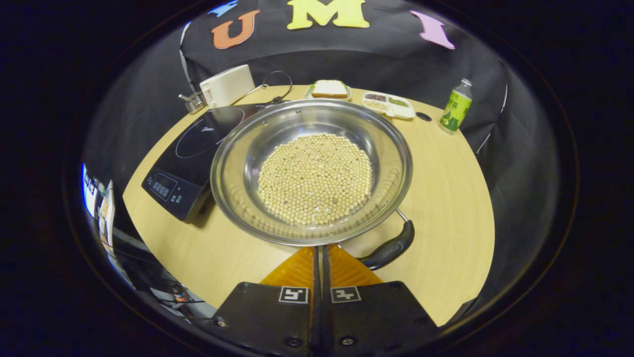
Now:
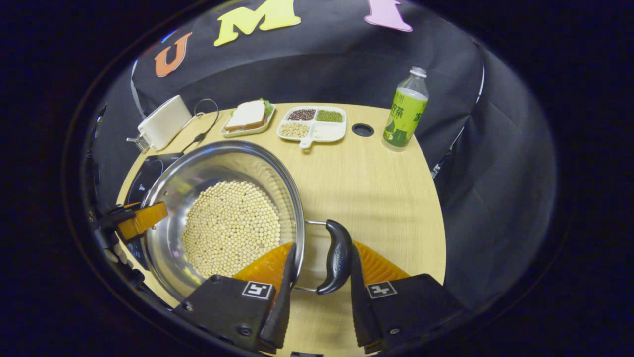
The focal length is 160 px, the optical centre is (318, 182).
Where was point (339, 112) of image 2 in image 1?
[403, 101]
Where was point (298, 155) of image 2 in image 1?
hidden
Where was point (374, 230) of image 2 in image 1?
[448, 179]
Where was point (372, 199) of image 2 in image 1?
[442, 159]
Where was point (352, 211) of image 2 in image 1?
[432, 164]
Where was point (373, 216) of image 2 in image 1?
[445, 170]
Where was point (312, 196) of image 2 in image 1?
hidden
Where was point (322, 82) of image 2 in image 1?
[384, 77]
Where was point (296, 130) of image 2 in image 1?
[377, 106]
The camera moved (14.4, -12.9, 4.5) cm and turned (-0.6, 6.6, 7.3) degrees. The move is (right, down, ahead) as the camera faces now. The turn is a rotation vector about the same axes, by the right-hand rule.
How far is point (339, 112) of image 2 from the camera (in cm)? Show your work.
In image 1: (403, 101)
Lens distortion: too large to triangulate
Estimated depth ≈ 40.2 cm
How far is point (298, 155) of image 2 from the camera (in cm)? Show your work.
In image 1: hidden, so can't triangulate
Estimated depth ≈ 32.9 cm
